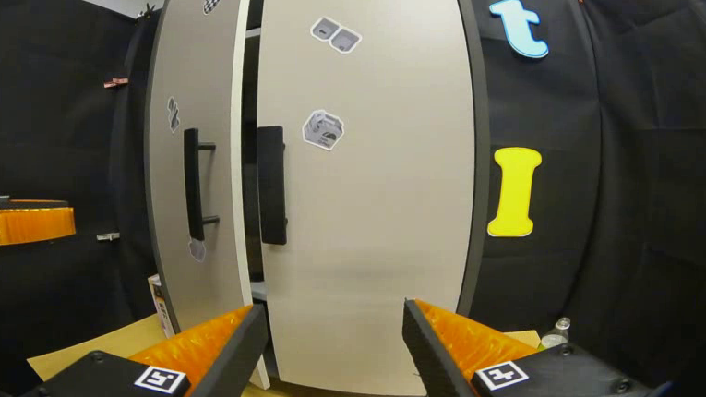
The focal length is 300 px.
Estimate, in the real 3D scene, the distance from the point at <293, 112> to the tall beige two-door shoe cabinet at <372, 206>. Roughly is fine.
About 15 centimeters, straight-line.

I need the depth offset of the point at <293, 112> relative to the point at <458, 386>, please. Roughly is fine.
Roughly 24 centimeters farther from the camera.

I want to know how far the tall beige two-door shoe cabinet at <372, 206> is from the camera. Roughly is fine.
31 centimeters or so.

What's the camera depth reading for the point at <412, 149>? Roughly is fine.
Estimated at 30 centimeters.

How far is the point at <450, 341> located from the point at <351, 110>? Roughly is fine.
About 27 centimeters apart.

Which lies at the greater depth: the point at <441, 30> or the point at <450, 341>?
Looks like the point at <441, 30>.

